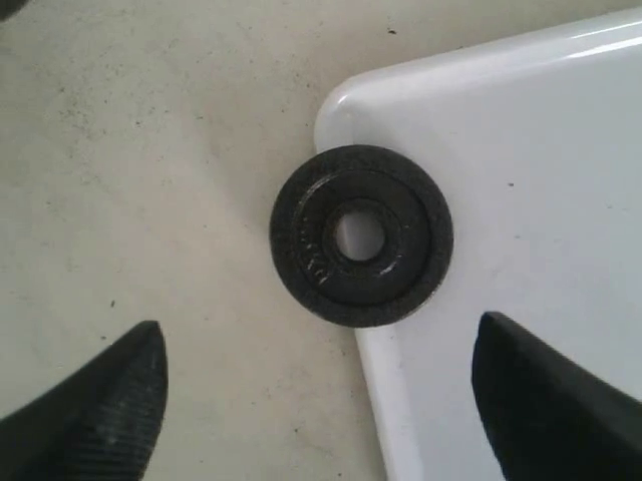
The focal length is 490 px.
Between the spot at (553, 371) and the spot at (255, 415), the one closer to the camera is the spot at (553, 371).
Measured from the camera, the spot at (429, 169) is twenty-six centimetres away.
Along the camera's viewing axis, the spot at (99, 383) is nine centimetres out.
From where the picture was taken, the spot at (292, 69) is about twenty-six centimetres away.
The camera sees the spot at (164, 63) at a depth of twenty-seven centimetres.
